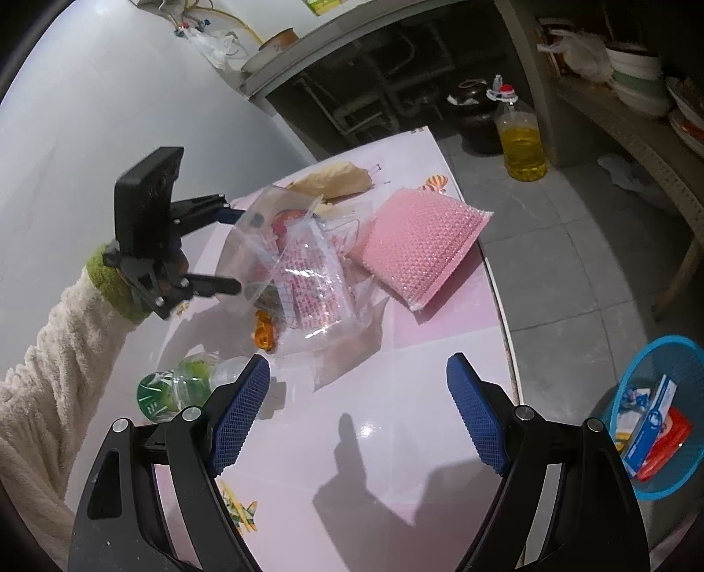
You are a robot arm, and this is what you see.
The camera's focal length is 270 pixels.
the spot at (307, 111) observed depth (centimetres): 115
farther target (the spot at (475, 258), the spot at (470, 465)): spot at (475, 258)
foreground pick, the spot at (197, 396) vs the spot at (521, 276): spot at (197, 396)
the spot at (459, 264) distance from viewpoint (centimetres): 19
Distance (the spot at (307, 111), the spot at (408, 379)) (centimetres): 141
